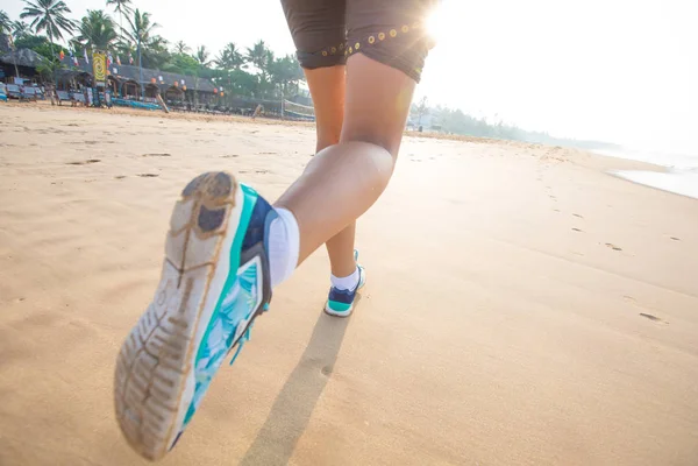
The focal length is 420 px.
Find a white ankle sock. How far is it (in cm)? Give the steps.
Location: (283, 246)
Opposite edges: (278, 284), (286, 209)
Size in pixels = sqrt((286 - 278)**2 + (284 - 209)**2) = 75 px
Physical size ~ 7.6 cm
Depth = focal length * physical size / size in pixels = 420 * 7.6 / 75 = 42.6 cm
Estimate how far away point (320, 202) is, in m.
0.440
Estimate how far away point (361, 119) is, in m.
0.511
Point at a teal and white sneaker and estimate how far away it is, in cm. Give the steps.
Location: (193, 310)
Opposite edges: (140, 452), (242, 184)
Size in pixels = sqrt((242 - 140)**2 + (452 - 184)**2) = 287 px
Physical size ~ 25.6 cm
Depth = focal length * physical size / size in pixels = 420 * 25.6 / 287 = 37.5 cm
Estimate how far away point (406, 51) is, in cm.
49.9
